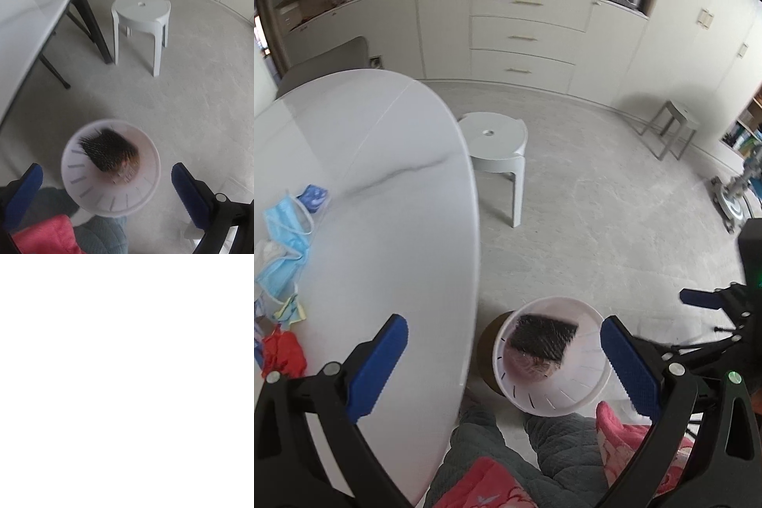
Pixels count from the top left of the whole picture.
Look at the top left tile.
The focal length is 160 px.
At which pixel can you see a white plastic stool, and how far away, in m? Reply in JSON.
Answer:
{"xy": [141, 22], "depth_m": 0.571}

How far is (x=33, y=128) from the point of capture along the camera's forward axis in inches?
37.28

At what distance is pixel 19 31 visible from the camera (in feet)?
0.671

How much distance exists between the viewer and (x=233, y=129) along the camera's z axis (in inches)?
34.64

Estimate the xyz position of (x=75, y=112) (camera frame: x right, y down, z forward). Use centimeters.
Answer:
(-32.2, -9.1, 95.0)

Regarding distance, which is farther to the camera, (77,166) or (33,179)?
(77,166)

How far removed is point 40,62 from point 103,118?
717mm

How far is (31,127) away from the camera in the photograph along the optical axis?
949mm

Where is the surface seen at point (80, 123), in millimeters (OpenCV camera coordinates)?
(-286, -18, 935)

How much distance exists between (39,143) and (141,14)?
96.4 cm

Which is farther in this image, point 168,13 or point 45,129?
point 45,129

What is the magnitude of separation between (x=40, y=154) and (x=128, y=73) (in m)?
0.790

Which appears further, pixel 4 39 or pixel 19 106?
pixel 19 106

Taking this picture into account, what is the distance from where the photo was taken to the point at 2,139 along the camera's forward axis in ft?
3.109

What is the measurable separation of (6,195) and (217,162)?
3.381 feet

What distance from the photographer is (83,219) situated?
0.835 m

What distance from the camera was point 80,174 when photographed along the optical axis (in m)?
0.450

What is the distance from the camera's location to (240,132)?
2.861 ft
